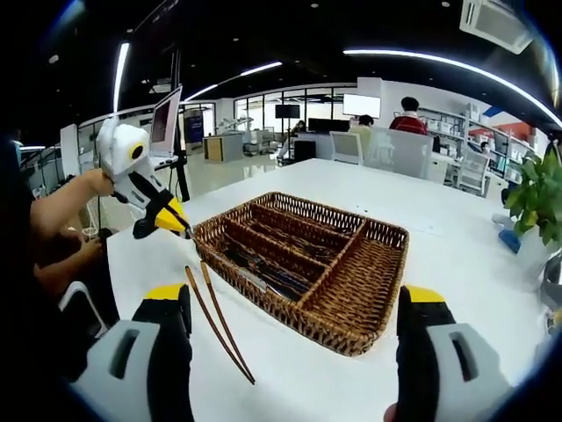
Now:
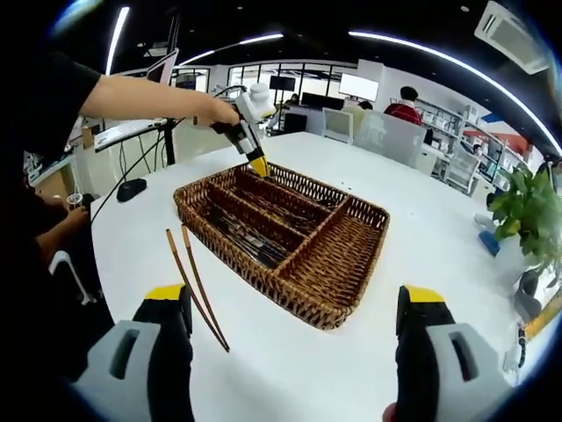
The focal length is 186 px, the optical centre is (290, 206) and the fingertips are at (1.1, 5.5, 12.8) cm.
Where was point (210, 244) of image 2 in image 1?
[231, 280]
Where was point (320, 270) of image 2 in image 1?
[343, 297]
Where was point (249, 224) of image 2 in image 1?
[269, 258]
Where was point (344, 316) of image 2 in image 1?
[371, 341]
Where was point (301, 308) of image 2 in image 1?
[327, 337]
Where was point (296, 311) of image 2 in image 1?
[322, 341]
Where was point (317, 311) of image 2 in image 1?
[343, 339]
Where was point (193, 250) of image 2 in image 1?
[214, 286]
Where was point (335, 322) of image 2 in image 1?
[363, 348]
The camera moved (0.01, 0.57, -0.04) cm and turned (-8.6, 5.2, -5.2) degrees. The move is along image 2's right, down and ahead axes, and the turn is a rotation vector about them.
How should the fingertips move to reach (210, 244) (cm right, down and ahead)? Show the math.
Match in image 1: (231, 280)
Lens distortion: small
With the camera's turn undone = (231, 280) rotated by (8.6, -5.2, 5.2) degrees = (210, 245)
Disparity in y = 245 - 244 = 1 px, too small to triangulate
Depth ≈ 26.4 cm
Right of the camera ≈ -12.4 cm
Down from the camera ≈ 5.9 cm
From the fingertips = (right, down, depth) - fingertips = (-12.4, 5.9, 26.4) - (1.1, 5.5, 12.8) = (-13.5, 0.4, 13.6) cm
Between the fingers? no
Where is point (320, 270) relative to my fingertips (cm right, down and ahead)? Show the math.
Match in image 1: (343, 297)
Lens distortion: too large to triangulate
Depth ≈ 26.1 cm
Right of the camera ≈ 4.4 cm
Down from the camera ≈ 9.4 cm
From the fingertips = (right, down, depth) - fingertips = (4.4, 9.4, 26.1) - (1.1, 5.5, 12.8) = (3.3, 3.9, 13.3) cm
Between the fingers? no
